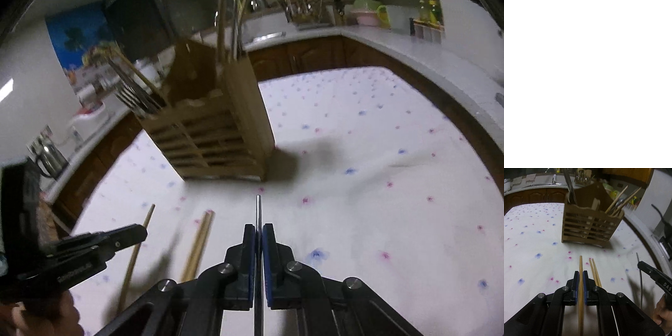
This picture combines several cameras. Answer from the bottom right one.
Prompt: How far back from the lens is the wooden slatted utensil holder at pixel (590, 226)?
Response: Around 19.6 centimeters.

Prompt: Is the white cloth at pixel (523, 248) or is the spot at pixel (554, 238) the farther one from the camera?
Response: The spot at pixel (554, 238).

Prompt: Say which is nearer to the lens: the spot at pixel (554, 286) or the spot at pixel (615, 277).
Response: The spot at pixel (554, 286).

Prompt: So how far away from us is the spot at pixel (537, 249) in this picture?
Response: Around 18.2 centimeters.

